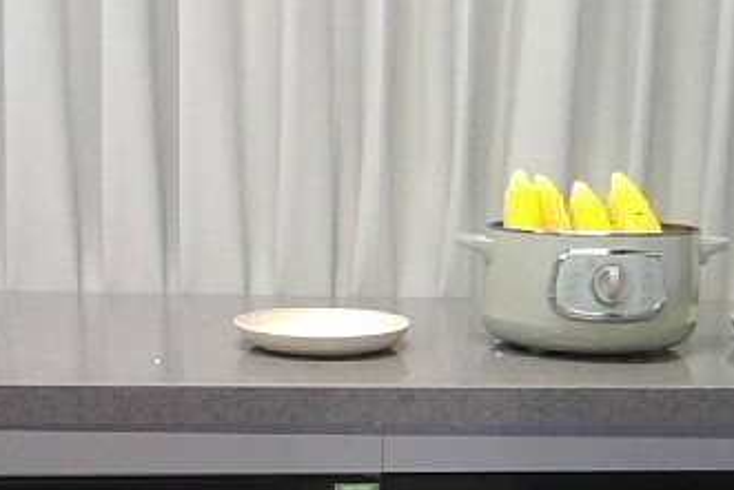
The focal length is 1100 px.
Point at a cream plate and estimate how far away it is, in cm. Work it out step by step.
Pixel: (329, 335)
Endpoints: (242, 332), (402, 332)
Apparent span = 402 - 242 = 160 px
Real span ≈ 16.7 cm
Distance = focal length · real span / apparent span = 1100 · 16.7 / 160 = 114.8 cm
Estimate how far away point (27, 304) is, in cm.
145.3
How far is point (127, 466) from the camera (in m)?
1.026
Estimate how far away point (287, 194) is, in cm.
157.9
